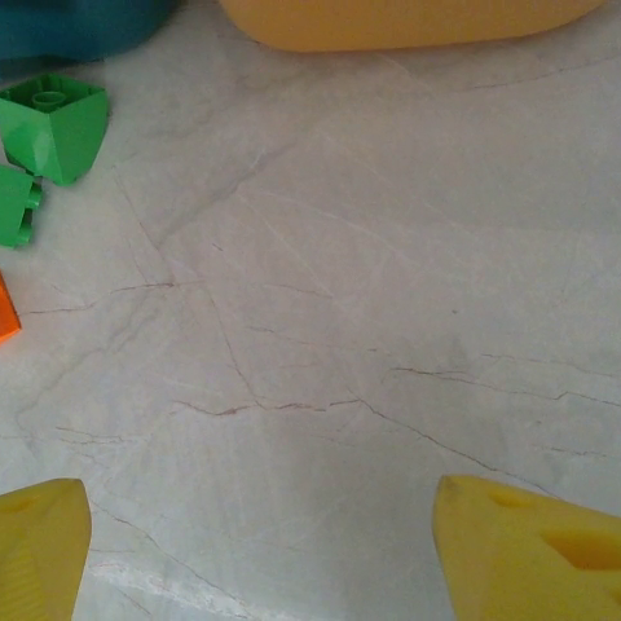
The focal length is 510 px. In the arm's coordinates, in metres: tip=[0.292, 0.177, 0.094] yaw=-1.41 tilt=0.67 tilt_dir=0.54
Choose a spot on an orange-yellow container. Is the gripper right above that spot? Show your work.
Orange-yellow container: pixel (287, 25)
Where the gripper would land: (327, 453)
Offset right in the picture ≈ -0.003 m
Offset up in the picture ≈ 0.134 m
Picture right, in the arm's axes = (cos(yaw), sin(yaw)) = (cos(-1.41), sin(-1.41)) = (0.160, -0.987)
Picture up, in the arm's axes = (-sin(yaw), cos(yaw)) = (0.987, 0.160)
Move = offset right × picture right + offset up × picture up = -0.003 × (0.160, -0.987) + 0.134 × (0.987, 0.160) = (0.132, 0.024) m
New position = tip + move = (0.292, 0.177) + (0.132, 0.024) = (0.424, 0.201) m
Length of the move = √(0.132² + 0.024²) = 0.134 m
Lined up (within 0.02 m)? 0.134 ≥ 0.02, so no
